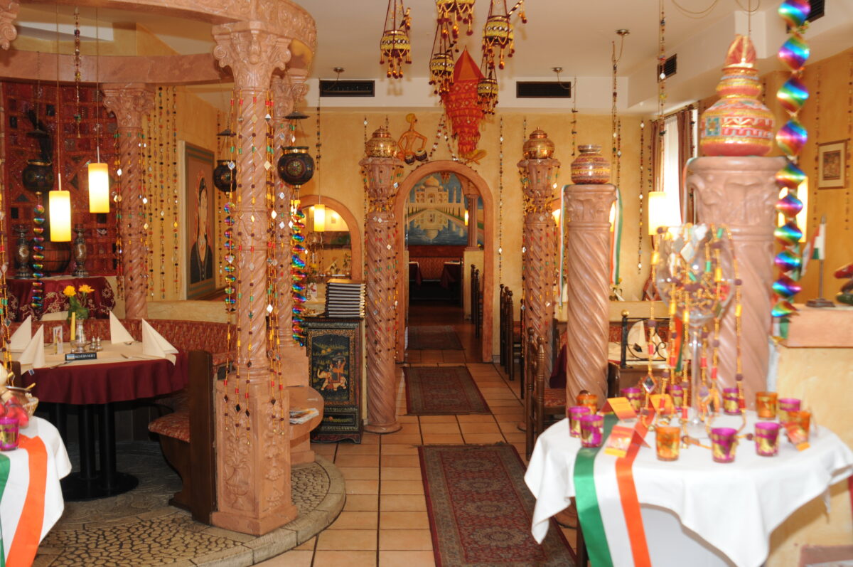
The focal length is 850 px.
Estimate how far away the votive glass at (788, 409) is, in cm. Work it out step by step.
Edges: (784, 397), (784, 423)
Actual span ≈ 7.0 cm
Apparent span = 423 − 397 = 26 px
Depth = focal length × actual span / apparent span = 850 × 7.0 / 26 = 228.8 cm
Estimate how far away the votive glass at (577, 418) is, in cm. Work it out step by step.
Edges: (579, 405), (579, 437)
Actual span ≈ 8.1 cm
Apparent span = 437 − 405 = 32 px
Depth = focal length × actual span / apparent span = 850 × 8.1 / 32 = 215.2 cm
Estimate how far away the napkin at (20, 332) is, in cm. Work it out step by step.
Edges: (31, 322), (10, 349)
Actual span ≈ 21.1 cm
Apparent span = √((31 − 10)² + (349 − 322)²) = 34 px
Depth = focal length × actual span / apparent span = 850 × 21.1 / 34 = 527.5 cm
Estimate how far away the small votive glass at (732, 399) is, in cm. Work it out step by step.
Edges: (731, 387), (731, 415)
Actual span ≈ 7.8 cm
Apparent span = 415 − 387 = 28 px
Depth = focal length × actual span / apparent span = 850 × 7.8 / 28 = 236.8 cm
